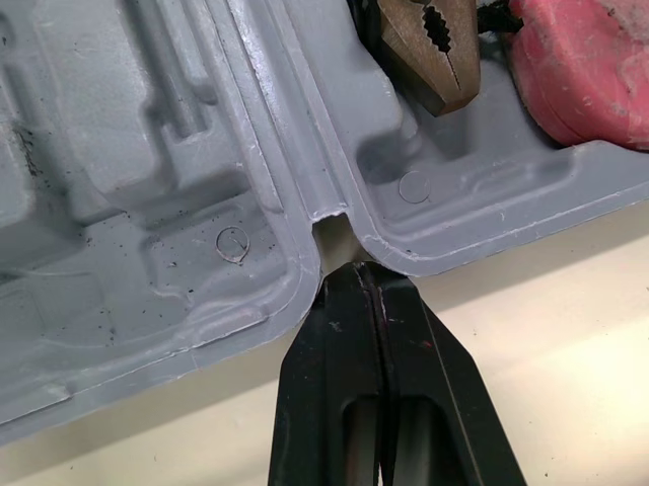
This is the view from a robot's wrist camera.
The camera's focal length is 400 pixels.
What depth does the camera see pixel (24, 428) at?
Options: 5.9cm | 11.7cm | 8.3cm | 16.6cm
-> 8.3cm
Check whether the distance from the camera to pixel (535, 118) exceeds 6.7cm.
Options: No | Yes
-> Yes
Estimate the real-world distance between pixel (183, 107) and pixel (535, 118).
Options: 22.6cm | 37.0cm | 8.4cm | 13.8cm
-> 8.4cm
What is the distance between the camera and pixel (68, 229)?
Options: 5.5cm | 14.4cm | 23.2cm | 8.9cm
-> 8.9cm
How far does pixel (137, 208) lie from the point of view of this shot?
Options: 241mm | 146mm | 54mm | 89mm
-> 89mm
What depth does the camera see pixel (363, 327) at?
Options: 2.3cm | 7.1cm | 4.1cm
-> 7.1cm
